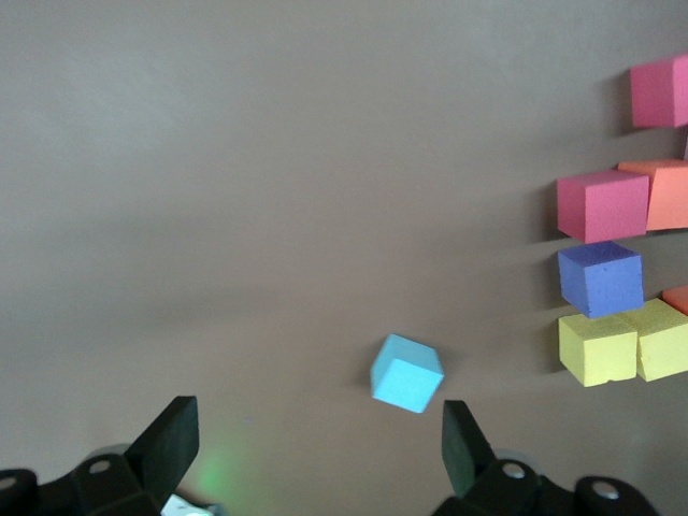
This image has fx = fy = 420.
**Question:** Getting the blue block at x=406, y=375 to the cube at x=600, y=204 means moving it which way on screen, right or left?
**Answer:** right

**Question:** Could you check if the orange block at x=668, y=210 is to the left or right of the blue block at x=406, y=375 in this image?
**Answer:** right

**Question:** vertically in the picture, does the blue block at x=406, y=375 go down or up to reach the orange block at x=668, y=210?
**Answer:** up

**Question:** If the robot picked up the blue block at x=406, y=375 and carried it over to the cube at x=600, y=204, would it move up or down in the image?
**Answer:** up

